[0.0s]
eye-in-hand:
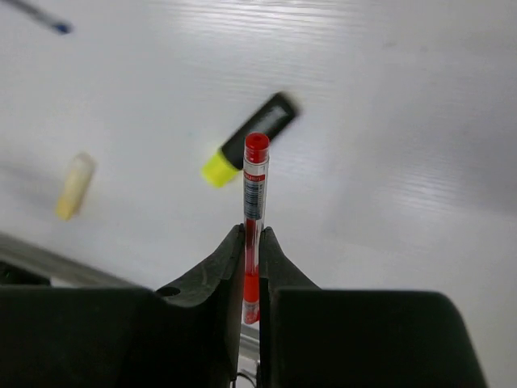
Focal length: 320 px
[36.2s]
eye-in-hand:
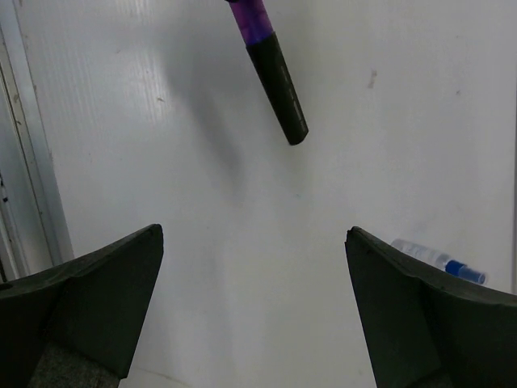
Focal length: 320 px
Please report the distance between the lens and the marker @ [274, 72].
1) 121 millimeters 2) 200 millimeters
2
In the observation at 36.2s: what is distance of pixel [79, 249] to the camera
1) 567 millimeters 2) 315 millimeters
2
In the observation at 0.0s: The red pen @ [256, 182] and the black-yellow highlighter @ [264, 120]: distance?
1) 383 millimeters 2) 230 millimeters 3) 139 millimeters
3
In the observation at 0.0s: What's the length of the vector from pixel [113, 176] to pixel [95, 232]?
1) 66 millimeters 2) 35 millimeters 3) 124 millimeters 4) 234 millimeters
3
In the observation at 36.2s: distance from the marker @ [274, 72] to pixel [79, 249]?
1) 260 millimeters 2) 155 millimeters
1
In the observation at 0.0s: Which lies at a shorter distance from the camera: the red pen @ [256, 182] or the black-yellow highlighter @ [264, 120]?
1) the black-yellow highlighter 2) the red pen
2
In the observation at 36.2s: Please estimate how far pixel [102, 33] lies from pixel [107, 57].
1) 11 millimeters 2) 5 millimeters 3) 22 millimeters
3
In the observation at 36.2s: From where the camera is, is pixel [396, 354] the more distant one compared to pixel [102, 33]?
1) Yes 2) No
2
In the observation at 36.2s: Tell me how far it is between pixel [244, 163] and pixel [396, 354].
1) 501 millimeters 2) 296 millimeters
2
